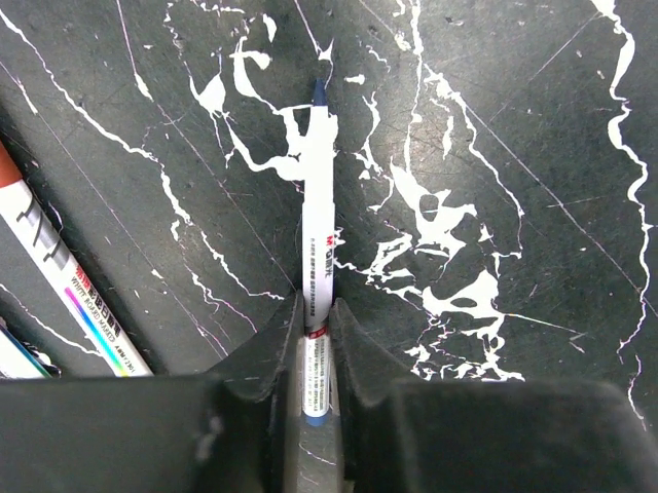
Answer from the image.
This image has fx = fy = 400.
### Find the depth of the surface at (597, 114). Use a full sentence.
The surface at (597, 114) has a depth from the camera of 11.6 centimetres.

### Need the closer of the surface at (235, 331) and the white pen at (320, 205) to the camera. Use a full sentence.
Checking the surface at (235, 331) against the white pen at (320, 205), the one with less depth is the white pen at (320, 205).

### Give the 3D distance separating the black marbled table at (514, 154) and the white pen at (320, 205). Use a full sentence.
Between the black marbled table at (514, 154) and the white pen at (320, 205), the distance is 6.1 centimetres.

### Could you tell me how far apart the surface at (345, 247) and the surface at (460, 198) really are? Use a full sentence.
Taking depth into account, the surface at (345, 247) and the surface at (460, 198) are 4.0 centimetres apart.

